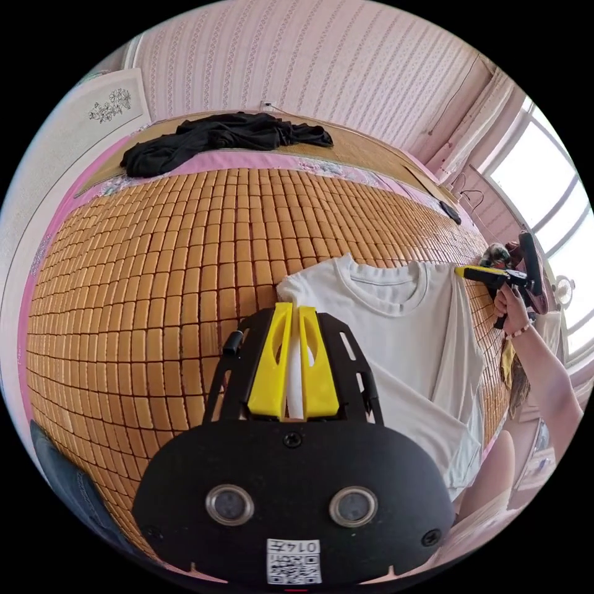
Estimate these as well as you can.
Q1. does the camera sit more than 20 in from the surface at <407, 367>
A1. No

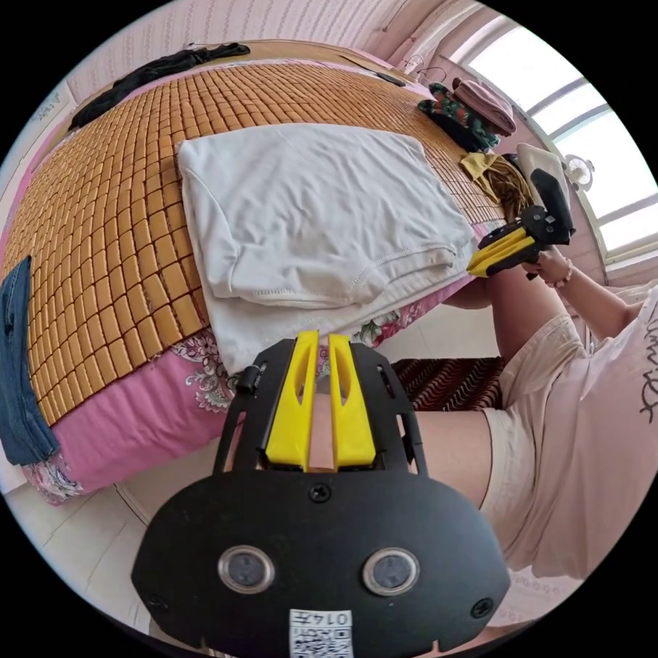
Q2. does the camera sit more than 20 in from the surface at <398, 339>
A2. Yes

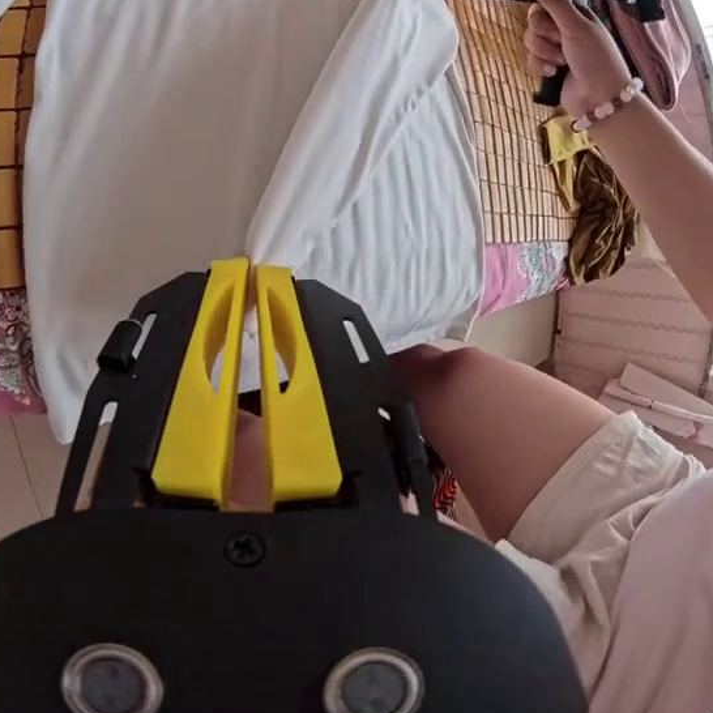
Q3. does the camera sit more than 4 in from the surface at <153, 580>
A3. No

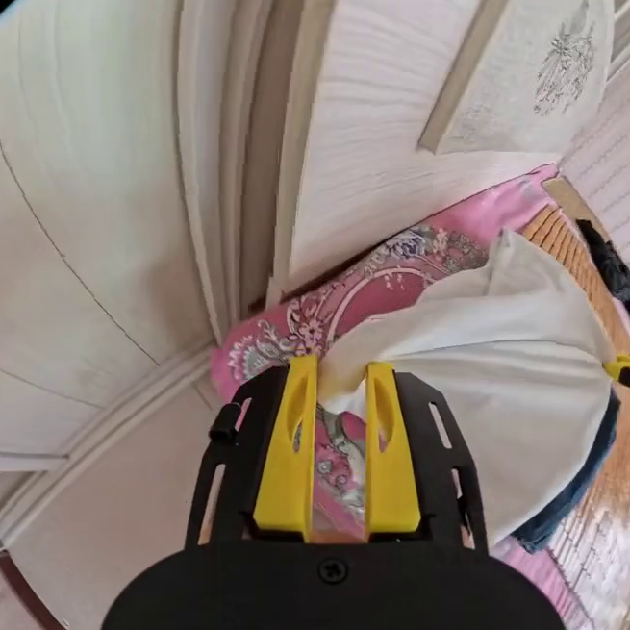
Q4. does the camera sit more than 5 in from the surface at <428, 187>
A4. Yes

